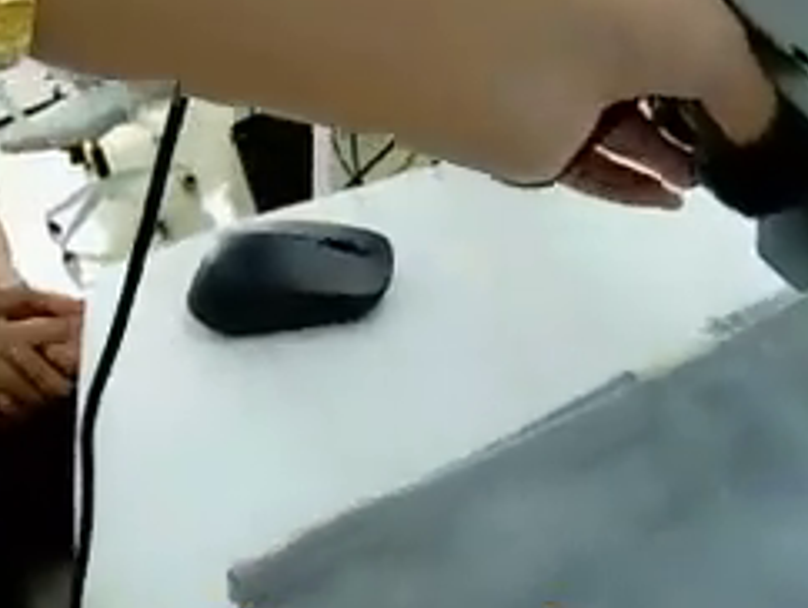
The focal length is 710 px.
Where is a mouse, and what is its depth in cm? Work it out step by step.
Position in the image: (292, 272)
Edge pixels: (195, 277), (392, 277)
Size in pixels = 392 - 195 = 197 px
Physical size ≈ 9.4 cm
Depth = focal length × physical size / size in pixels = 710 × 9.4 / 197 = 33.9 cm
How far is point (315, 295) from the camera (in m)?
0.31
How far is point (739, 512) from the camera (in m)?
0.21
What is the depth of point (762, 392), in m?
0.25
